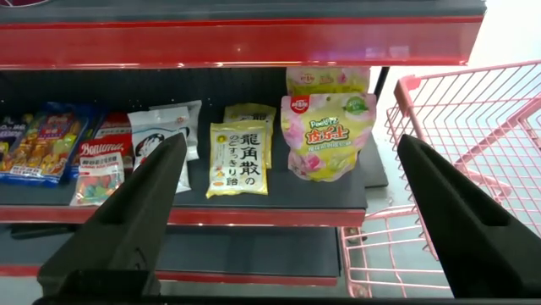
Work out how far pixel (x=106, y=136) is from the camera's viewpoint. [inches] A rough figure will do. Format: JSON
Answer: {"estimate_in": 26}
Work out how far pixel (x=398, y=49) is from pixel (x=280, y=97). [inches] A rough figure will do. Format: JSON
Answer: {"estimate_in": 19}
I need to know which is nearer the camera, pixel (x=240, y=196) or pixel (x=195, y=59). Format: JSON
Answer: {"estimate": "pixel (x=195, y=59)"}
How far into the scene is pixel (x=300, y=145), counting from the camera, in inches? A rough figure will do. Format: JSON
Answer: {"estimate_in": 21}
